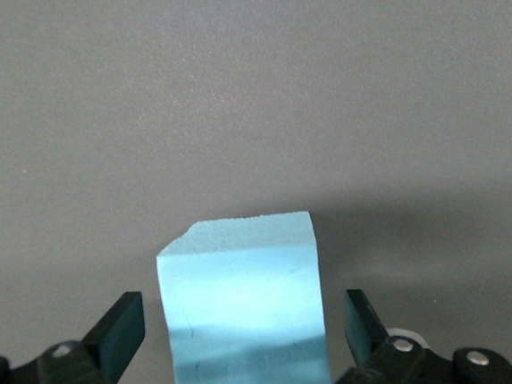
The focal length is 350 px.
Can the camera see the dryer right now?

No.

